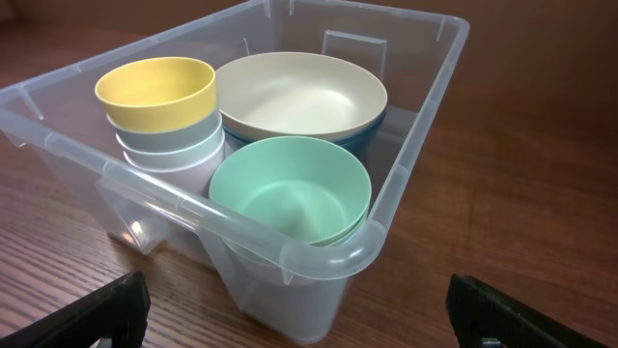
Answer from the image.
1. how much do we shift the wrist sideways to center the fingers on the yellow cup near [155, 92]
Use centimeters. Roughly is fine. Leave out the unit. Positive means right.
-12
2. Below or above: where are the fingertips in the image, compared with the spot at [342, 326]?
above
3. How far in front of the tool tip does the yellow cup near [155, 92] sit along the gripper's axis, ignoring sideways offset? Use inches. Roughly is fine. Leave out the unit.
7
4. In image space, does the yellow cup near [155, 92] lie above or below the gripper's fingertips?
above
